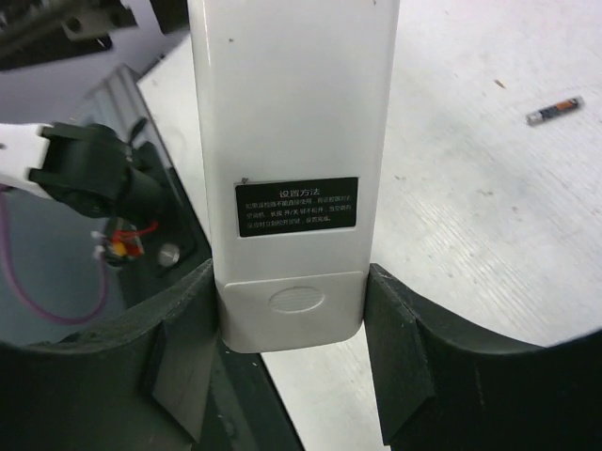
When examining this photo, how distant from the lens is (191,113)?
0.524 m

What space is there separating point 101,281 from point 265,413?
29.6 centimetres

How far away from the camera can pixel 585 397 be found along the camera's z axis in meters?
0.039

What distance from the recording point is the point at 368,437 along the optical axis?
0.312 m

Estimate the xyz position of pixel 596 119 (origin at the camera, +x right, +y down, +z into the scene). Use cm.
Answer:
(25.4, -8.9, 31.2)

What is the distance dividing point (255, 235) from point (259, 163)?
0.022 meters

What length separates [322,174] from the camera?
0.356 ft

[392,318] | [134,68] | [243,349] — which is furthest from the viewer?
[134,68]

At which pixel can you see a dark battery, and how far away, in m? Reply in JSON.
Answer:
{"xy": [552, 111], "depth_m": 0.322}

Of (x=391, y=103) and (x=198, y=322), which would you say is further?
(x=391, y=103)

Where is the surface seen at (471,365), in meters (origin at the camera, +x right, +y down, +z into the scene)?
(0.026, 0.021, 0.055)

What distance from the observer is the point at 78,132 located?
14.56 inches

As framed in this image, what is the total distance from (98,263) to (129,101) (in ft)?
0.868

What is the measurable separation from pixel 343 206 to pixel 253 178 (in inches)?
1.13

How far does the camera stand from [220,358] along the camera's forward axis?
38.9 cm

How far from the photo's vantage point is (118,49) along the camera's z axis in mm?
613

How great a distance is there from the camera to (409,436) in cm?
8.6

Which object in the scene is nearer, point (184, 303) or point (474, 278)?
point (184, 303)
